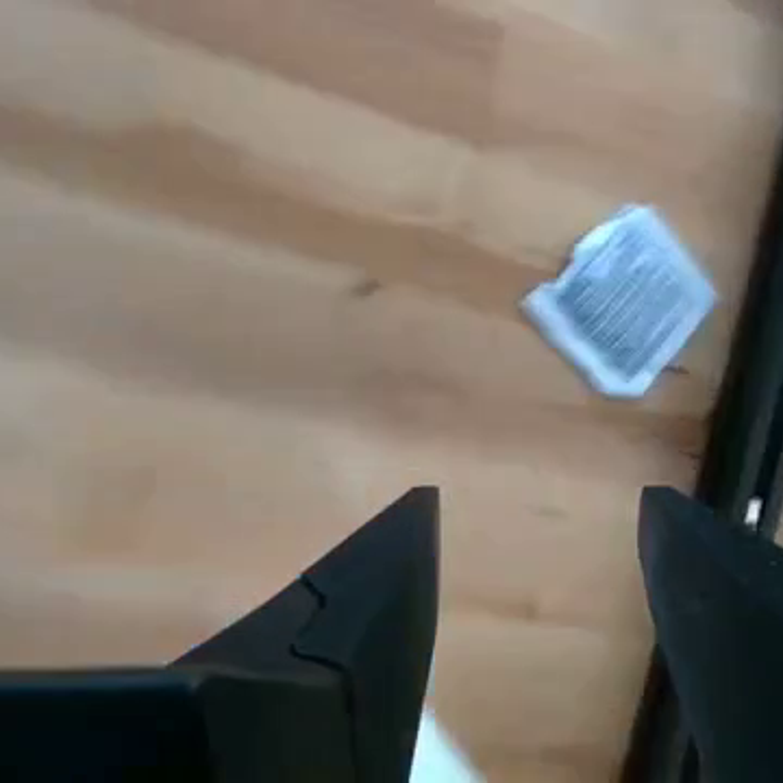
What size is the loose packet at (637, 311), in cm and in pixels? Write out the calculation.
Actual span ≈ 4.9 cm
Opposite edges: (574, 248), (677, 351)
Apparent span = √((677 - 574)² + (351 - 248)²) = 146 px
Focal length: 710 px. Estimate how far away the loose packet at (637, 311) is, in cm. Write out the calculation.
Distance = focal length × actual span / apparent span = 710 × 4.9 / 146 = 23.8 cm
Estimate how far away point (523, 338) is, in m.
0.22
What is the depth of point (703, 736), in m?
0.08
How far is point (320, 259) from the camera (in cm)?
19.6
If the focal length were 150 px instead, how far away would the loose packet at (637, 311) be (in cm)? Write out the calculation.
Distance = focal length × actual span / apparent span = 150 × 4.9 / 146 = 5.0 cm
